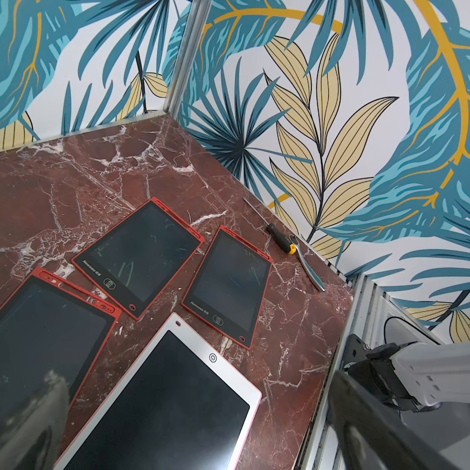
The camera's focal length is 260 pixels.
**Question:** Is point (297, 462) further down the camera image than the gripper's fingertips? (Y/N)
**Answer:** Y

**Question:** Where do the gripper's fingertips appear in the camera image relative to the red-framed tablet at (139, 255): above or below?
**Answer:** below

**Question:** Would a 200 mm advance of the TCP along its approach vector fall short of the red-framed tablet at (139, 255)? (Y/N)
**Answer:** Y

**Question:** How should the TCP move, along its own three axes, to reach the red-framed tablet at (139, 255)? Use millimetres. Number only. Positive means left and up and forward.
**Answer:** [106, -163, 351]

